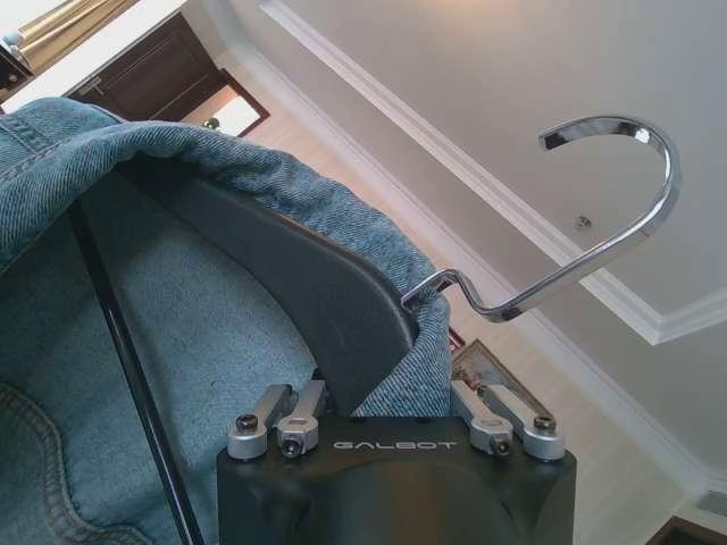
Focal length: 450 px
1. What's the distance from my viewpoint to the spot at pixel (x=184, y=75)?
From where the picture was taken, the spot at pixel (x=184, y=75) is about 437.9 centimeters away.
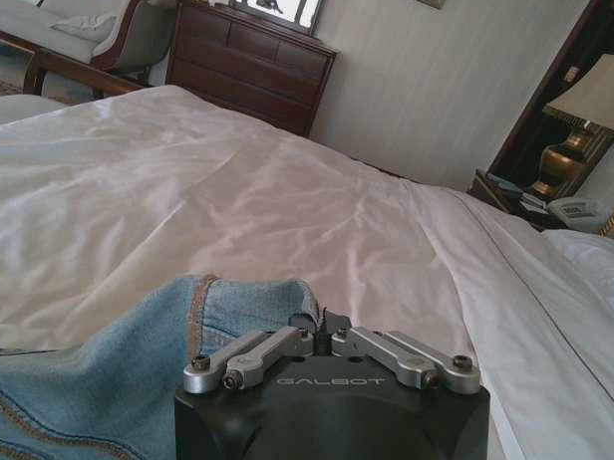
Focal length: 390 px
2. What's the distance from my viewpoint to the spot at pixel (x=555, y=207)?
From where the picture was taken, the spot at pixel (x=555, y=207) is about 186.1 centimeters away.
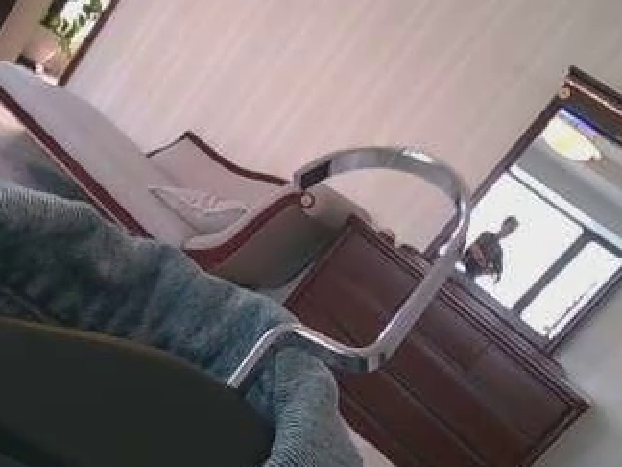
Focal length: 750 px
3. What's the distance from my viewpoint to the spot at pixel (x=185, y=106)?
From where the picture was taken, the spot at pixel (x=185, y=106) is about 399.8 centimeters away.
